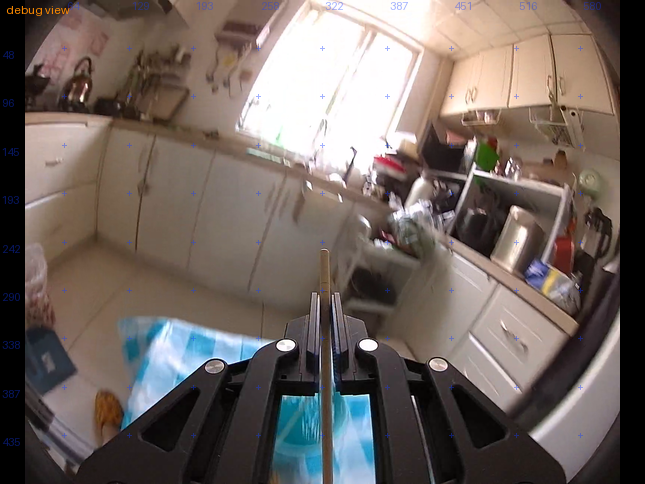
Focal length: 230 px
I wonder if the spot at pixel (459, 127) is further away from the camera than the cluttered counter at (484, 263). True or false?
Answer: True
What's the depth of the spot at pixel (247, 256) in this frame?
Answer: 1.151 meters
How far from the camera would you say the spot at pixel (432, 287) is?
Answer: 0.949 meters
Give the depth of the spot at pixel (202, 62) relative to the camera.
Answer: 1.115 meters
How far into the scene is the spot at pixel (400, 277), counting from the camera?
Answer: 1.189 meters
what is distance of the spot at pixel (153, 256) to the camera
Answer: 1.055 meters
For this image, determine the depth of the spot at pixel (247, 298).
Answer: 1.244 meters
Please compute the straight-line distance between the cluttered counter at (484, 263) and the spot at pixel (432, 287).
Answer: 0.293 meters
